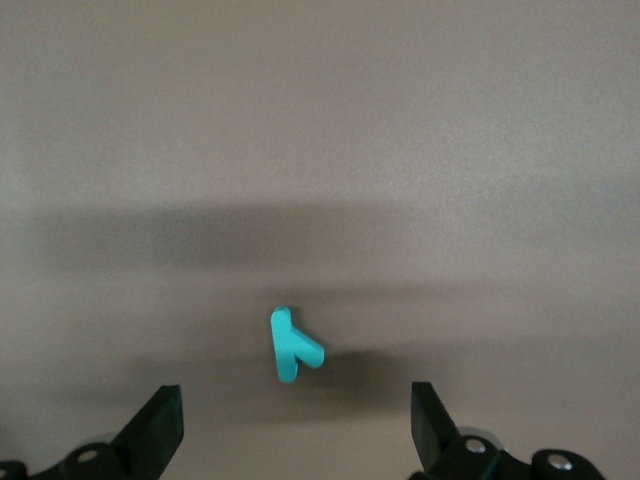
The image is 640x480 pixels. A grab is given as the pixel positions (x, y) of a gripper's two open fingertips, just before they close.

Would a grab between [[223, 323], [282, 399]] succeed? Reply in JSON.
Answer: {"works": false, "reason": "slips"}

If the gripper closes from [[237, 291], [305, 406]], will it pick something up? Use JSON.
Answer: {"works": false, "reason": "slips"}

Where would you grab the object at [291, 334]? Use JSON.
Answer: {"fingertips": [[287, 262], [291, 417]]}

